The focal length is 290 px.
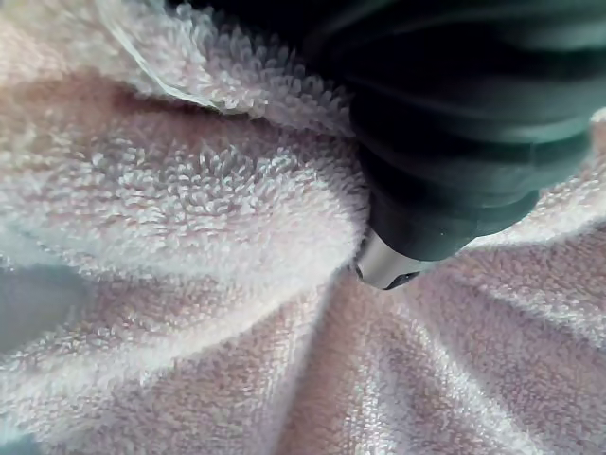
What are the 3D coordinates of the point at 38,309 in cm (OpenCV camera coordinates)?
(-8.3, 2.2, 8.7)

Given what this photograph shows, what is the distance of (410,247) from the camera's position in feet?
0.229

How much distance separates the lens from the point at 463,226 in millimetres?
74

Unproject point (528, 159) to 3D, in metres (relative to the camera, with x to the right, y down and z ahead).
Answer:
(0.049, -0.017, 0.065)

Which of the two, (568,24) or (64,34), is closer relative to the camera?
(568,24)

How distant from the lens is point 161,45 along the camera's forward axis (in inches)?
2.92

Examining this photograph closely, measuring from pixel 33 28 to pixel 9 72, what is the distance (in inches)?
0.58

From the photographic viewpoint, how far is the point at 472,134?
6.4cm

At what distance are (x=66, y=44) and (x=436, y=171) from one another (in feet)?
0.340

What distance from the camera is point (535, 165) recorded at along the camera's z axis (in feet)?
0.215

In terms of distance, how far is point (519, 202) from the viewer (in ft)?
0.247

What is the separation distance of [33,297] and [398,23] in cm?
12.5

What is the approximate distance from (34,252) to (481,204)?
13.1 cm

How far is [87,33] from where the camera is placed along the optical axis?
0.075 metres

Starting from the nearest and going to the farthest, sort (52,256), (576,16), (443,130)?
(576,16) → (443,130) → (52,256)

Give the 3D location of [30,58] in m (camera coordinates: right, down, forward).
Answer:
(-0.078, -0.050, 0.078)

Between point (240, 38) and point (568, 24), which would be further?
point (240, 38)

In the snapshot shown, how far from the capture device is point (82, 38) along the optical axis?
76 mm

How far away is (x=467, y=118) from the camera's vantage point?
0.062 meters

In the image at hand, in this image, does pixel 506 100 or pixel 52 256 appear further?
pixel 52 256

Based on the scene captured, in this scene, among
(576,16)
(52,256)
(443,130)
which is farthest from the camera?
(52,256)

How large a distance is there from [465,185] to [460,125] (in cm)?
1.4
